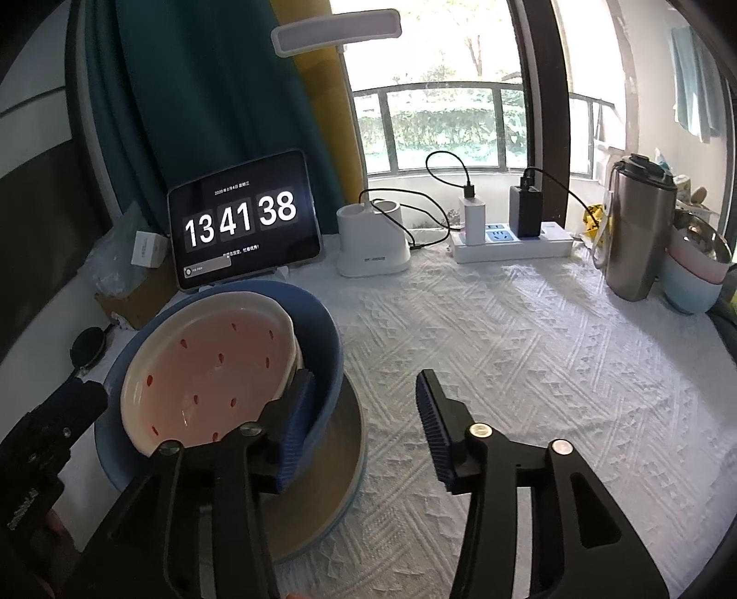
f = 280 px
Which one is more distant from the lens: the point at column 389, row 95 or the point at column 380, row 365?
the point at column 389, row 95

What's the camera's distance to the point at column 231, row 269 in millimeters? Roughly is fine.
389 millimeters

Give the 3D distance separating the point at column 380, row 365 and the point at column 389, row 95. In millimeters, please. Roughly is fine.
1825 millimeters

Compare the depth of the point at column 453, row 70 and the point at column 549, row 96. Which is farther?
the point at column 453, row 70

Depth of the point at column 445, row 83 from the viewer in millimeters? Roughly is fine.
1347 millimeters

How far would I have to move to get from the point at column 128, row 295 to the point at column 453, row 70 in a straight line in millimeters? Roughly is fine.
1953 millimeters

